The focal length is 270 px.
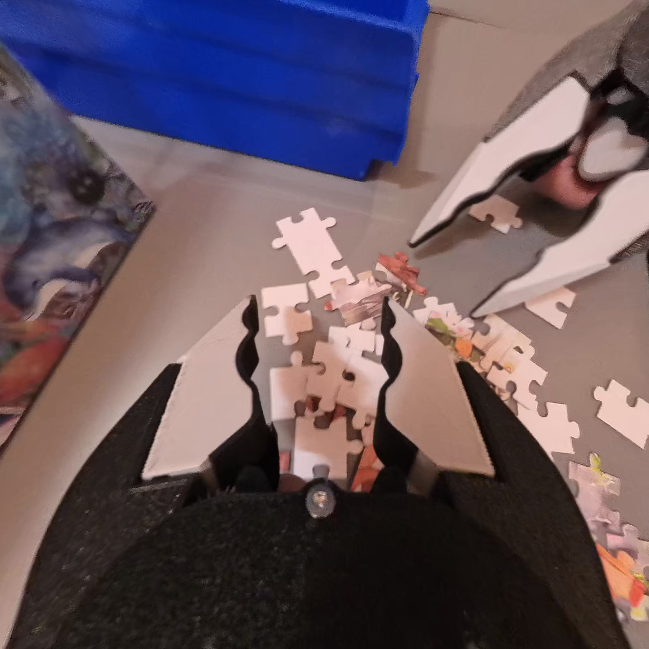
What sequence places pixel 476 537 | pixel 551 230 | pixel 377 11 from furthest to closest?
pixel 377 11
pixel 551 230
pixel 476 537

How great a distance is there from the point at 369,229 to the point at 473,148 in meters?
0.130

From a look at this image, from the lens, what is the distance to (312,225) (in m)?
0.207

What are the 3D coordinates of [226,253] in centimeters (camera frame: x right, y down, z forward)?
(-7.0, -5.1, 19.6)

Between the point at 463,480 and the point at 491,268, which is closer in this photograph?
the point at 463,480

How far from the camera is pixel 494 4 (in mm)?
298

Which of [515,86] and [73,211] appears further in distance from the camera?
[515,86]

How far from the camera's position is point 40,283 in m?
0.148

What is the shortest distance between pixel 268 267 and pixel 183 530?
0.168 metres

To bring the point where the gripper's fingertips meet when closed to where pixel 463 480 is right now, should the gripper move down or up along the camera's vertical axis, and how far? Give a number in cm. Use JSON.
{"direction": "down", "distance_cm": 4.8}

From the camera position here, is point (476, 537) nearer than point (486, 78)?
Yes

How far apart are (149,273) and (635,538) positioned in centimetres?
35.2

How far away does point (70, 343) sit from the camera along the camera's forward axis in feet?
0.561

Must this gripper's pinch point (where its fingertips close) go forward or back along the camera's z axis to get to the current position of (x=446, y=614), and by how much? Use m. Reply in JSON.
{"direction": "back", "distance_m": 0.114}

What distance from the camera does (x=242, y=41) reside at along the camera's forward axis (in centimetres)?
14.0

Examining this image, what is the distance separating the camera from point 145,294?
0.183 m

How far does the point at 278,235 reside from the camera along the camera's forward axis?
0.667ft

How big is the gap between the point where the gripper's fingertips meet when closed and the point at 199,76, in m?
0.155

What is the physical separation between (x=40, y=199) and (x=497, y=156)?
0.788 feet

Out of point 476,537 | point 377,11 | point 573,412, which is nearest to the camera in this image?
point 476,537

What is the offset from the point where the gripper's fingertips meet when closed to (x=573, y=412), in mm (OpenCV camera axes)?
(168, 74, 31)

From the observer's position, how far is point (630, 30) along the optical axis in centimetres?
11.7

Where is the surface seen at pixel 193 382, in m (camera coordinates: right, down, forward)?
(-0.040, 0.018, 0.082)

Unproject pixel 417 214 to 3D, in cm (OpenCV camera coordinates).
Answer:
(7.4, -8.7, 21.7)

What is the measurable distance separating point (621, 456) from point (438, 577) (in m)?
0.227

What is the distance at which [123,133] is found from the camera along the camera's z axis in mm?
216

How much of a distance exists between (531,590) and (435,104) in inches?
12.95
